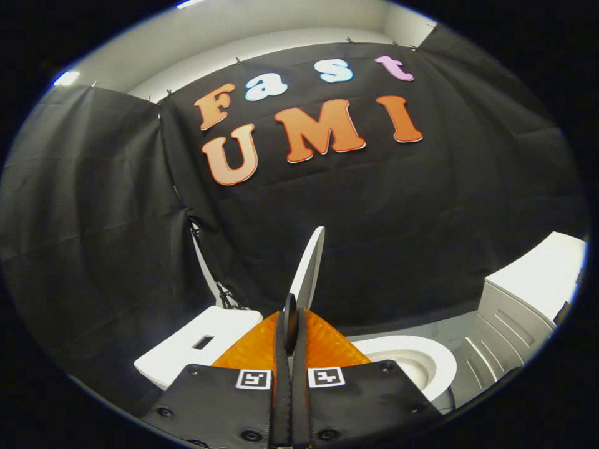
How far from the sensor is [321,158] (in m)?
0.97

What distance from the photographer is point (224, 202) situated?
46.25 inches

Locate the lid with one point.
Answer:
(310, 269)

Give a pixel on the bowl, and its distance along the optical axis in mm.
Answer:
[416,362], 380 mm

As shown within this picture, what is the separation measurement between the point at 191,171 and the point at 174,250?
0.57 meters

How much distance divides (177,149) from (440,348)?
1.68m

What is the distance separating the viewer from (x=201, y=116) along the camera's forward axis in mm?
1025

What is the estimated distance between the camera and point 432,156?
0.85 meters

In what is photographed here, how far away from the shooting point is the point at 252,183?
3.576ft

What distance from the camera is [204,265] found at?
4.062 feet

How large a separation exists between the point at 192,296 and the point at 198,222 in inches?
21.30

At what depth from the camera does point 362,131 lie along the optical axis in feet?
2.93

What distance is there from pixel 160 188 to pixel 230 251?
661mm

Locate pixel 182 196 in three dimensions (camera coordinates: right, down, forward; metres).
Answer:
(-0.751, -0.214, 1.159)

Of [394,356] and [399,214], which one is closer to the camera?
[394,356]

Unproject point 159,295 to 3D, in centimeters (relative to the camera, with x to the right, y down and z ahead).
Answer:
(-70.6, 40.7, 79.6)

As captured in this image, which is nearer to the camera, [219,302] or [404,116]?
[404,116]

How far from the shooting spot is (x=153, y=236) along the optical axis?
0.90 meters

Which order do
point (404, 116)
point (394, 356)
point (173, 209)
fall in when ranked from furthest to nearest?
point (173, 209), point (404, 116), point (394, 356)
